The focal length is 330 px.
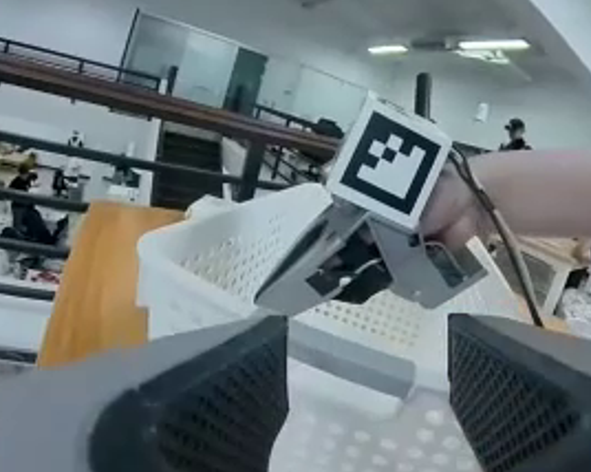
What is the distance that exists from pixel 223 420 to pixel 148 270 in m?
0.133

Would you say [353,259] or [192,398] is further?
[353,259]

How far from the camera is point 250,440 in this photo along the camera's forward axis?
91 mm

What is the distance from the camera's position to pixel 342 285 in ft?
0.788

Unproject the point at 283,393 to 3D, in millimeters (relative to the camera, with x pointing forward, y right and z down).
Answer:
(109, -5, 51)

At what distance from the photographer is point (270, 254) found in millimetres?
402

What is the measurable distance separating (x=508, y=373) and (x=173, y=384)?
0.071 metres

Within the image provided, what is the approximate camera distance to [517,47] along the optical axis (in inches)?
129.40

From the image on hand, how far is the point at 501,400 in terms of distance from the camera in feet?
0.233

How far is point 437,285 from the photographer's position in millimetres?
241

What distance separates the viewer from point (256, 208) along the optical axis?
1.132 feet

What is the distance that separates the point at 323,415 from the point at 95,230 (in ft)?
1.982

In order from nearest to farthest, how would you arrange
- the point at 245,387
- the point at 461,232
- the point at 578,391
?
the point at 578,391, the point at 245,387, the point at 461,232

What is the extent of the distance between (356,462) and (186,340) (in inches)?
6.30

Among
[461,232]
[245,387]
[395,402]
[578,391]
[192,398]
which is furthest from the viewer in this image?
[461,232]

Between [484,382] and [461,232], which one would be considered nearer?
[484,382]

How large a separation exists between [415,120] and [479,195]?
0.243 ft

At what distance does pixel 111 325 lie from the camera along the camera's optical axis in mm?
421

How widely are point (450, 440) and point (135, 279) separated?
0.494 m

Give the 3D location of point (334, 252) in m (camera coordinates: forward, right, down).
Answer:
(0.229, 0.026, 0.012)

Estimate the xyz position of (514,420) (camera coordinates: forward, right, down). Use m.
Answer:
(0.065, 0.047, 0.046)

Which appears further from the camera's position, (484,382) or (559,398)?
(484,382)

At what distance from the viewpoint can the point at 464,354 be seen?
0.091 metres
